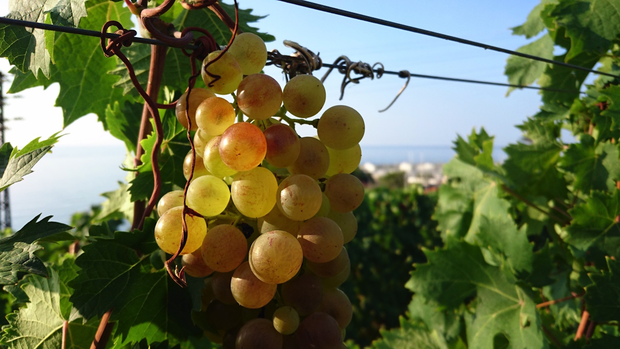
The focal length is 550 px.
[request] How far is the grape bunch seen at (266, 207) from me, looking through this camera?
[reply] 0.200 m
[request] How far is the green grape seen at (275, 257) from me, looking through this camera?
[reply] 0.187 m
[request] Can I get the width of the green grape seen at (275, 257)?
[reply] 0.018 m
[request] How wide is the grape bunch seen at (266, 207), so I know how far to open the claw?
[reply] 0.076 m
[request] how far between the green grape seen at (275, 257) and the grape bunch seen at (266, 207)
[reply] 0.021 m
